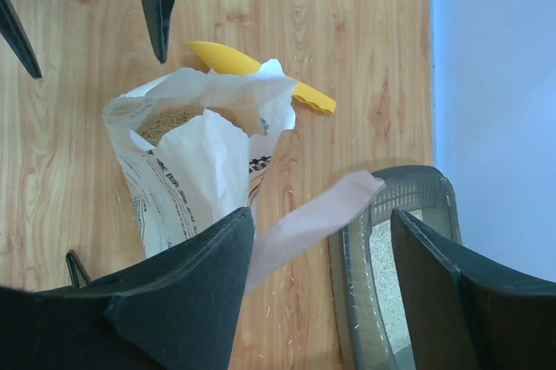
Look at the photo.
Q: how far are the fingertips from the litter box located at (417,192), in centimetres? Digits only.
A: 45
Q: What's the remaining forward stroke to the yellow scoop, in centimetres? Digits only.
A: 27
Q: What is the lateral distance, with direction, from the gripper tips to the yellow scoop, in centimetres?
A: left: 11
